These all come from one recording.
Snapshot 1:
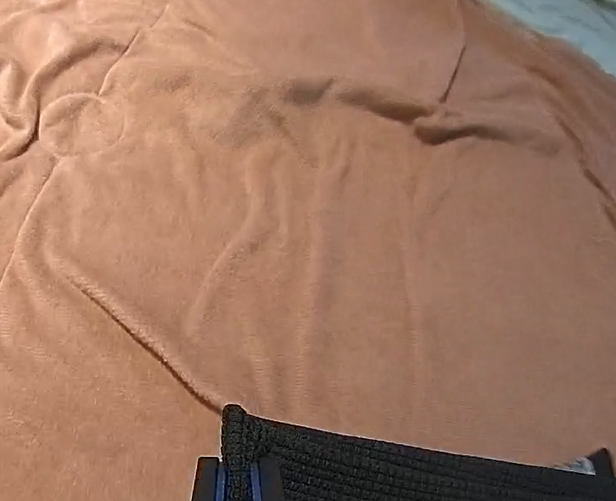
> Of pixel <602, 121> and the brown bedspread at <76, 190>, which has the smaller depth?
the brown bedspread at <76, 190>
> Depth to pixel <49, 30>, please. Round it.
about 31 cm
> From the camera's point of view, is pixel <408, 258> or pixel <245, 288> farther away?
pixel <408, 258>
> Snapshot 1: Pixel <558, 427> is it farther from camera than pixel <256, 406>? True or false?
true
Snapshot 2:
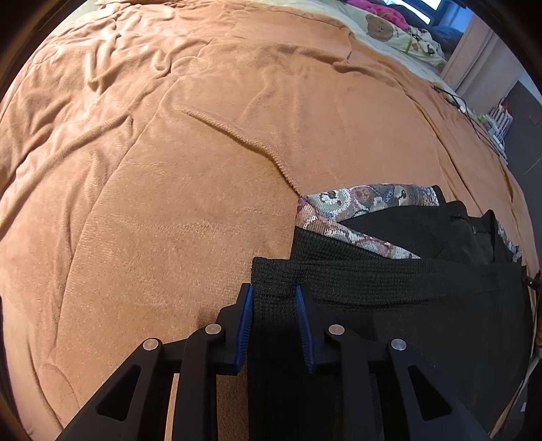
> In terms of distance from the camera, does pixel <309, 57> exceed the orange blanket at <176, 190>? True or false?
true
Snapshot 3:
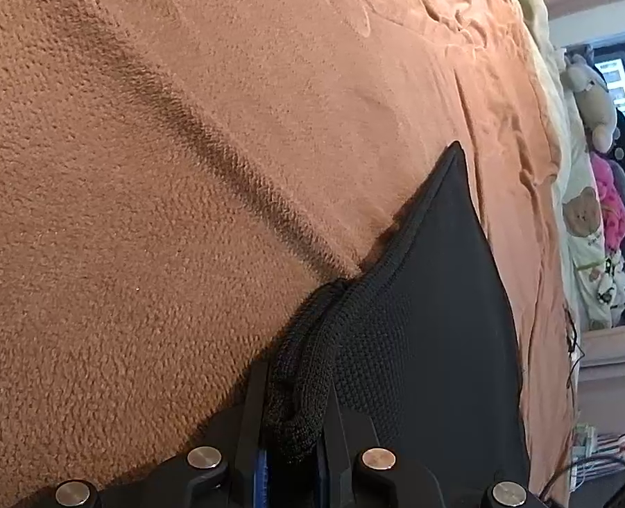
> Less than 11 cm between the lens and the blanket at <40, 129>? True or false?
true
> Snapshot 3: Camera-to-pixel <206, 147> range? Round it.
about 11 cm
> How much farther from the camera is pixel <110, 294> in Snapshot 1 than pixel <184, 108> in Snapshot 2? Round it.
6 cm
